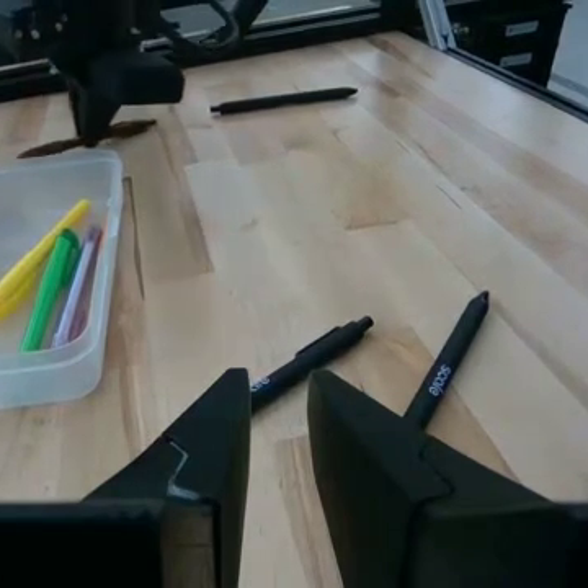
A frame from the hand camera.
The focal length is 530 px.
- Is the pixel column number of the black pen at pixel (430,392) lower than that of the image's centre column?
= no
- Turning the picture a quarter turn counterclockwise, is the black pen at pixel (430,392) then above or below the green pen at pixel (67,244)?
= above
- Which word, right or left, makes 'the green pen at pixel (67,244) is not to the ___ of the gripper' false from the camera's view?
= left
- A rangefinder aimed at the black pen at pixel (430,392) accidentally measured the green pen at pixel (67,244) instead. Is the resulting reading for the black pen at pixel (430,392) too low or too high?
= too high
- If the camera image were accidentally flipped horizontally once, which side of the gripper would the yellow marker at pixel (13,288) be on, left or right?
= right
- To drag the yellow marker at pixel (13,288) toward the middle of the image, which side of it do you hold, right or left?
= right
